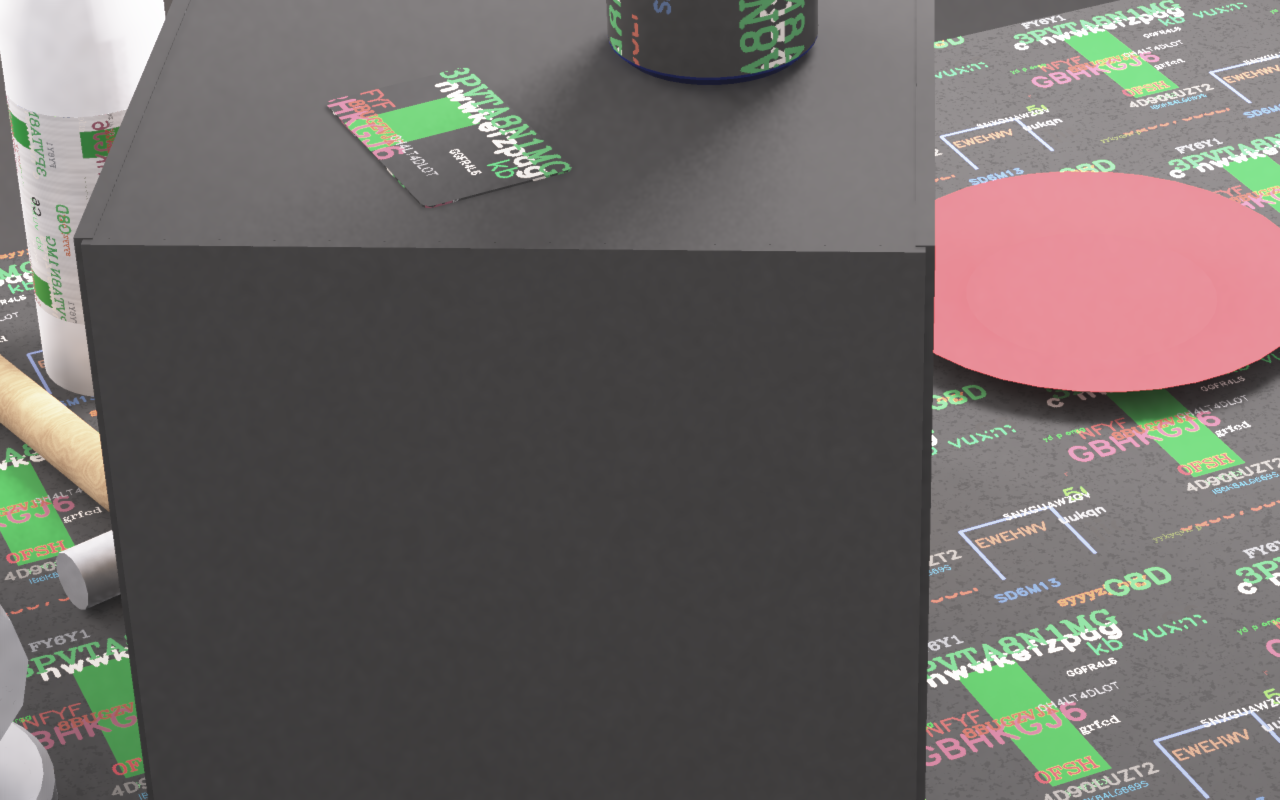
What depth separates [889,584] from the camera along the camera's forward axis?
116.1cm

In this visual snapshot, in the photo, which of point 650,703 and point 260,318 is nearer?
point 260,318

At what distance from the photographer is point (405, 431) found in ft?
3.744

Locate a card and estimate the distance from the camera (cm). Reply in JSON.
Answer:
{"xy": [448, 137], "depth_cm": 116.5}

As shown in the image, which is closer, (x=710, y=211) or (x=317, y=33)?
(x=710, y=211)

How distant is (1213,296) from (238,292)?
27.75 inches

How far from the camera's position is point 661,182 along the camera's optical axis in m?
1.136

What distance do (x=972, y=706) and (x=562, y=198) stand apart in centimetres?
38.9

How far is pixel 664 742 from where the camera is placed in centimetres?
120.3

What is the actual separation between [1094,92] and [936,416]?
342 millimetres

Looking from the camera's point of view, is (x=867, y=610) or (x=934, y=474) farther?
(x=934, y=474)

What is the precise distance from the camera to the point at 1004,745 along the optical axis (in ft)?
4.603

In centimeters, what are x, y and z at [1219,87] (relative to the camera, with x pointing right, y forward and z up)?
(31.5, 188.6, 17.0)

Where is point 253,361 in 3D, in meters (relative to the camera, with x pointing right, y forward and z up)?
(-0.126, 1.131, 0.013)

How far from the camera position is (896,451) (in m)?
1.132

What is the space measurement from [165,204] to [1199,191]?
0.766 m

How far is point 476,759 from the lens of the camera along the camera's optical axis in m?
1.213

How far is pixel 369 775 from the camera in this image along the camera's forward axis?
4.002 feet
